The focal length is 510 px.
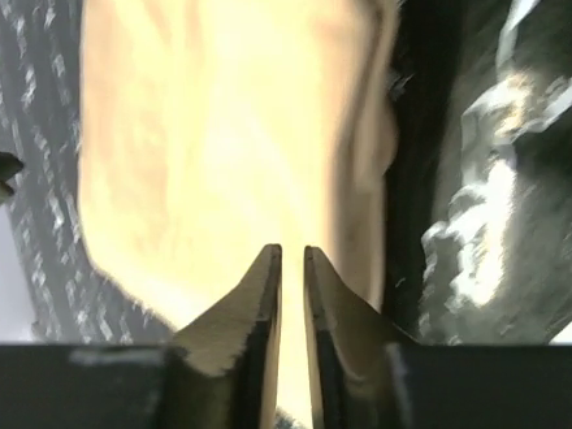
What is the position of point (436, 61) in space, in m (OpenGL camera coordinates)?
(0.051, 0.051, -0.167)

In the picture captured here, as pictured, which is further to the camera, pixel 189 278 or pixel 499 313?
pixel 189 278

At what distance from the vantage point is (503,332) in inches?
7.22

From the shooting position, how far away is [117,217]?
320mm

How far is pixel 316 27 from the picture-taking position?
0.156 metres

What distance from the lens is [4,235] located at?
2.656ft

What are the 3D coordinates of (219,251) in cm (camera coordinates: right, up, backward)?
(-3.2, -1.8, -24.9)

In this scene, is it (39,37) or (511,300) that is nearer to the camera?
(511,300)

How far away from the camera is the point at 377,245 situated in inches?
8.00

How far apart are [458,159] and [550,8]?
0.056 m

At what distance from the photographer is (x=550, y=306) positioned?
0.546 feet

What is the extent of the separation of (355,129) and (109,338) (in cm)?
48.4

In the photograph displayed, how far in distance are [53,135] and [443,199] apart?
1.394 feet

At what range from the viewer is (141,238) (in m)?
0.306

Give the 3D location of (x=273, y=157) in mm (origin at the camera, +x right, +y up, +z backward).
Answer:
(-5, 22, -197)

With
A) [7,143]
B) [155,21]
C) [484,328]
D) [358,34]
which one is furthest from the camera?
[7,143]

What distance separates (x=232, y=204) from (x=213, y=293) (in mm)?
55

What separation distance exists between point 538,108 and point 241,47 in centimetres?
11.3

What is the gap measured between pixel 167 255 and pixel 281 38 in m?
0.156

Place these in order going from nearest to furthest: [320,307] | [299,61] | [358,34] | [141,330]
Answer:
[320,307] → [358,34] → [299,61] → [141,330]

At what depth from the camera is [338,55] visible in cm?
15.3

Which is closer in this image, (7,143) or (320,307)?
(320,307)

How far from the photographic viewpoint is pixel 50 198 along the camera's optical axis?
567mm
